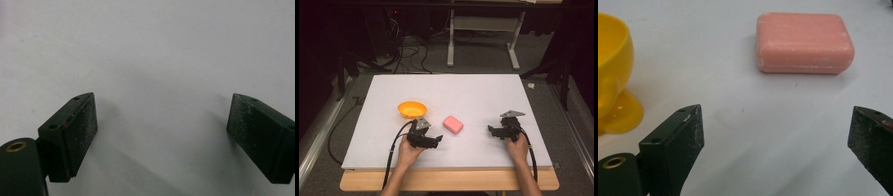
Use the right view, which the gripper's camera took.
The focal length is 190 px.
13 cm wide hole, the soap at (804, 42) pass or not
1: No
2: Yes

2

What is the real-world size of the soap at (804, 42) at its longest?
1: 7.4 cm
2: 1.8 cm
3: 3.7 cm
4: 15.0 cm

1

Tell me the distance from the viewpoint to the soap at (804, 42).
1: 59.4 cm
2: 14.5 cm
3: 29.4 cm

2

